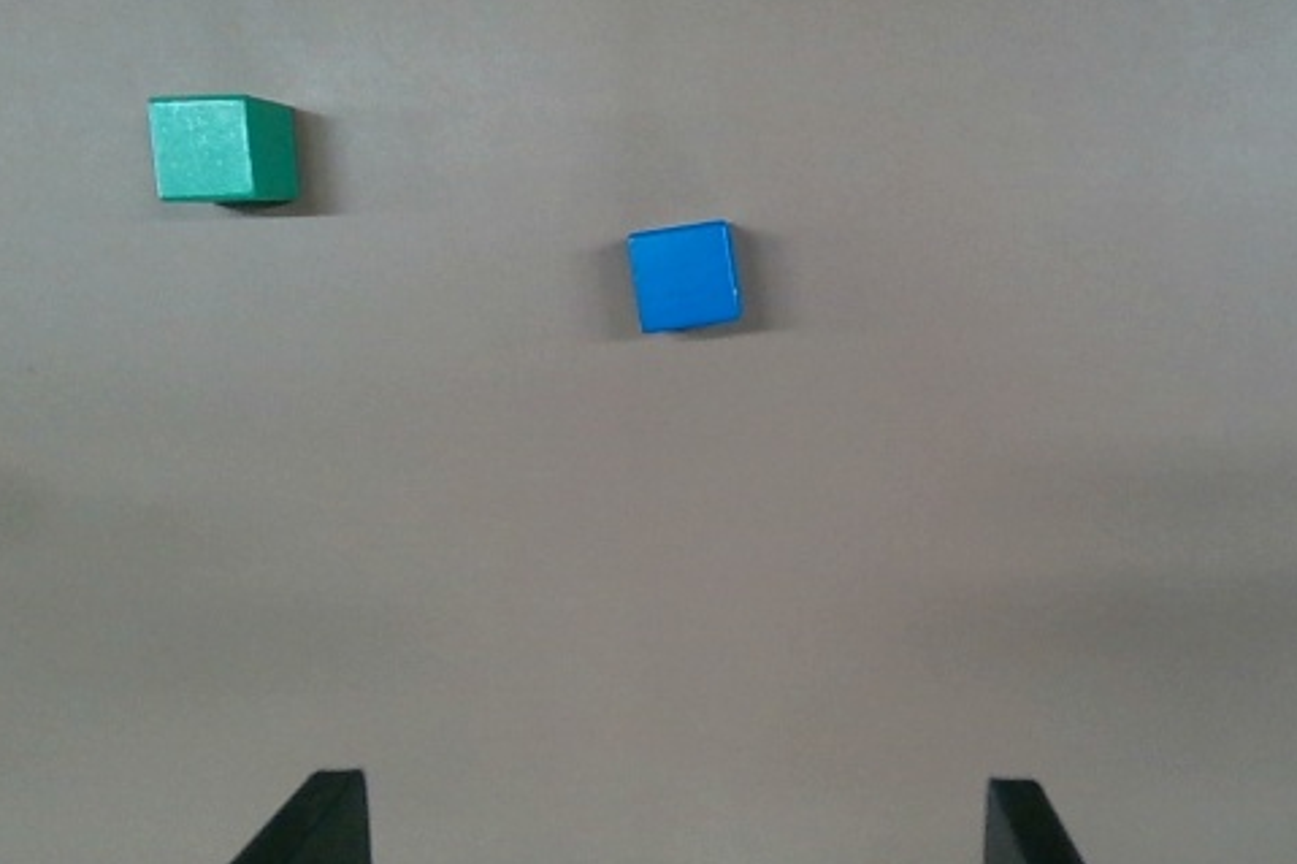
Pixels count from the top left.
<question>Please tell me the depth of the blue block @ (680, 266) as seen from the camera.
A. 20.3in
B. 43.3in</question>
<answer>A</answer>
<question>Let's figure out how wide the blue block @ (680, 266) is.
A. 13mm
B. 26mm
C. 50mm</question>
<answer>C</answer>
